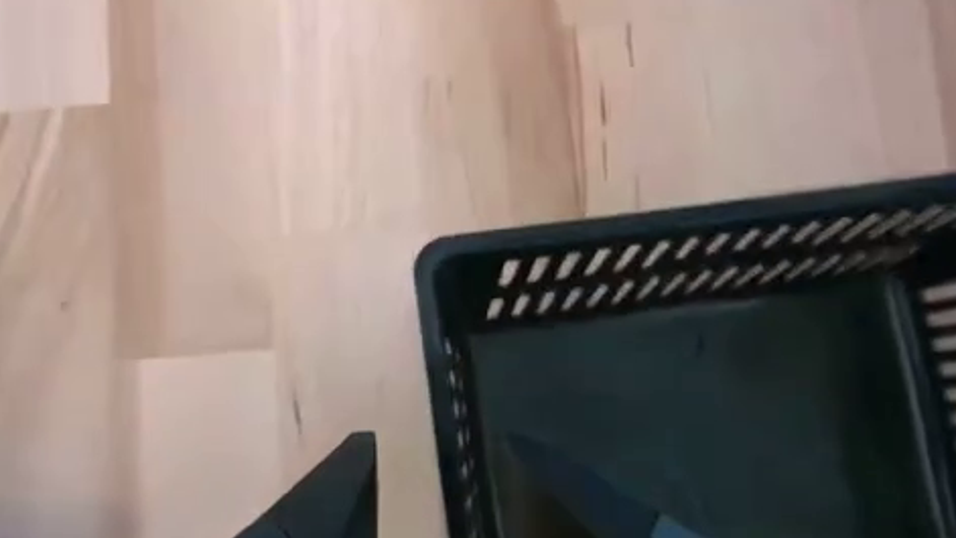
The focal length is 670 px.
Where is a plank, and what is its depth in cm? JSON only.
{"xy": [208, 396], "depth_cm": 19.0}
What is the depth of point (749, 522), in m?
0.183
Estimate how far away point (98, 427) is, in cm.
18.9
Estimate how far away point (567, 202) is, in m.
0.196
